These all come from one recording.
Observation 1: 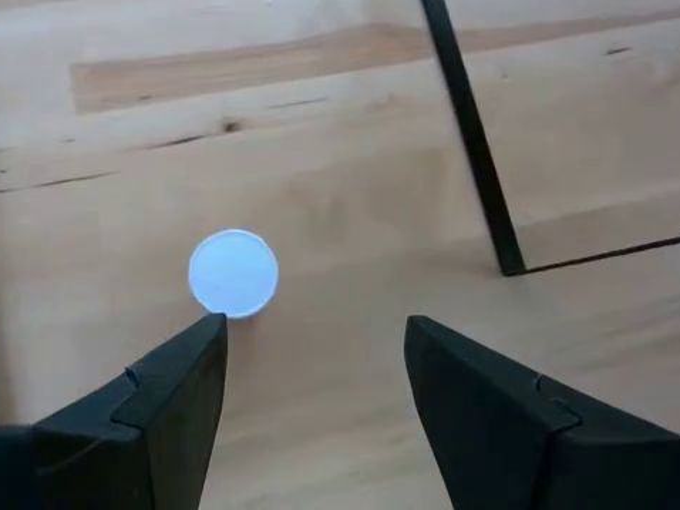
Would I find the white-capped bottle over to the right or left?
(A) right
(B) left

(B)

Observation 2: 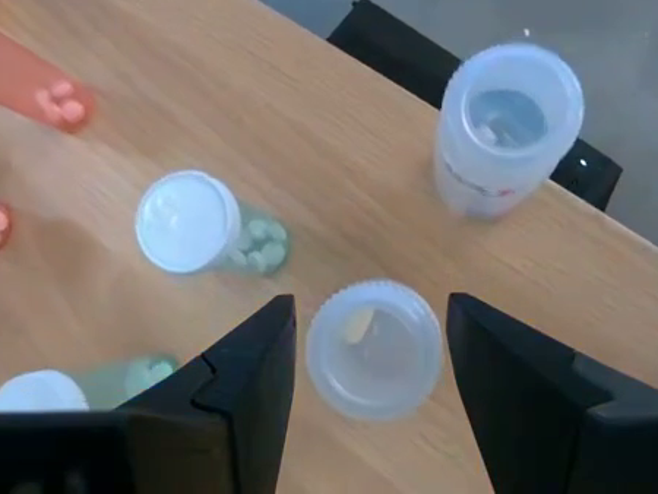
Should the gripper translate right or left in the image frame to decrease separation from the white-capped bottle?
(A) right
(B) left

(A)

